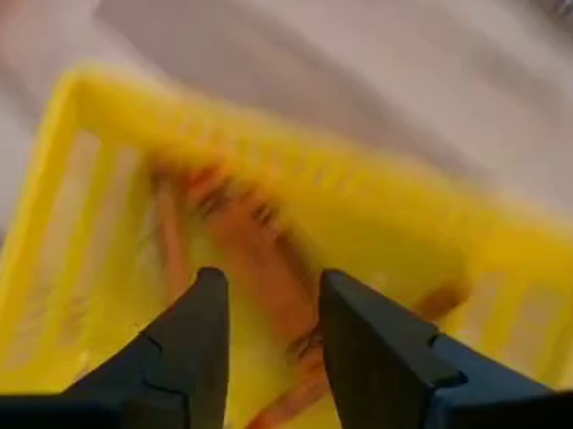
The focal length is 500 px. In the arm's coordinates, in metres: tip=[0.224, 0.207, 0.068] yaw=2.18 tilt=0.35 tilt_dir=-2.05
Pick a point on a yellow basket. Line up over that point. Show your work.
Yellow basket: at (301, 219)
Where the gripper would land: (297, 245)
Error right in the picture ≈ 0.001 m
Error up in the picture ≈ 0.009 m
Picture right, in the arm's axes = (cos(yaw), sin(yaw)) = (cos(2.18), sin(2.18)) = (-0.572, 0.820)
Picture up, in the arm's axes = (-sin(yaw), cos(yaw)) = (-0.820, -0.572)
Move = error right × picture right + error up × picture up = 0.001 × (-0.572, 0.820) + 0.009 × (-0.820, -0.572) = (-0.008, -0.004) m
Goal = tip + move = (0.224, 0.207) + (-0.008, -0.004) = (0.216, 0.203) m
Distance to move = √((-0.008)² + (-0.004)²) = 0.009 m
Lined up to begin with (within 0.02 m)? 0.009 < 0.02, so yes
